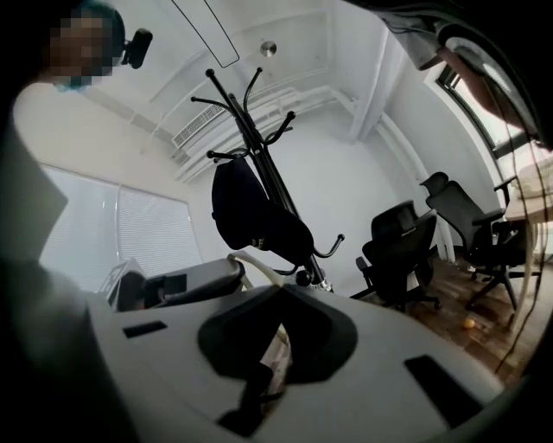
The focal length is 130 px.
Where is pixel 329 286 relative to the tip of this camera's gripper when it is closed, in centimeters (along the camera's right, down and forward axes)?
(11.8, 9.5, 15.4)

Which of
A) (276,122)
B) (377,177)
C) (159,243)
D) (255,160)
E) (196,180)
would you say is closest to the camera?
(255,160)

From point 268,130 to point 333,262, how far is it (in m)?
2.198

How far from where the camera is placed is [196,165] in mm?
1821

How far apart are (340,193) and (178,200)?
2427 millimetres

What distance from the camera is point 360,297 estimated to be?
4.436 feet

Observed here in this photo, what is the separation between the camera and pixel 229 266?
0.117 m

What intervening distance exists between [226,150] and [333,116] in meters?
1.814

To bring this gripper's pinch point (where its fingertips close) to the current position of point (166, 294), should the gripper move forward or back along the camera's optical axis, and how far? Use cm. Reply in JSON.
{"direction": "back", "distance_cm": 2.8}

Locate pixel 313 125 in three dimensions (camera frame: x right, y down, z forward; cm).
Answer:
(53.2, -148.8, 177.6)

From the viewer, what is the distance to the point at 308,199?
168.0 centimetres

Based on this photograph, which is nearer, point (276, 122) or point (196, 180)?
point (276, 122)

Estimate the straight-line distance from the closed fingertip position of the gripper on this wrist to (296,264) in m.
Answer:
0.161

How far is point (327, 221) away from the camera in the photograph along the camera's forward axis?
5.223 feet

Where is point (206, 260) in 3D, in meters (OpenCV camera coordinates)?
(-1.169, 0.652, 1.870)

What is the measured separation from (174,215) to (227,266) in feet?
6.999

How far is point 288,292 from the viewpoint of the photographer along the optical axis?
0.090 m

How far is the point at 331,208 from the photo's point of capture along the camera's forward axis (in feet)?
5.226

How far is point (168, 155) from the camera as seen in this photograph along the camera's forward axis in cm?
179.4

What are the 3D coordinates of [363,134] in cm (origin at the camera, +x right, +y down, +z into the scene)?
(116.5, -118.8, 144.5)

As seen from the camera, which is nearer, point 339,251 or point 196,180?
point 339,251

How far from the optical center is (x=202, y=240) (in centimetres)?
196.5

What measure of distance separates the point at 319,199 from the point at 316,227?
0.372 metres

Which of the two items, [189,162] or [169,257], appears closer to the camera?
[169,257]

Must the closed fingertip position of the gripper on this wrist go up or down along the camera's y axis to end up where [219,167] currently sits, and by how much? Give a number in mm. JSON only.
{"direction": "up", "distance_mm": 171}

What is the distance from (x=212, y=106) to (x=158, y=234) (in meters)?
1.767

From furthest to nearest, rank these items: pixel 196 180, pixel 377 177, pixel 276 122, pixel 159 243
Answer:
pixel 196 180 → pixel 276 122 → pixel 377 177 → pixel 159 243
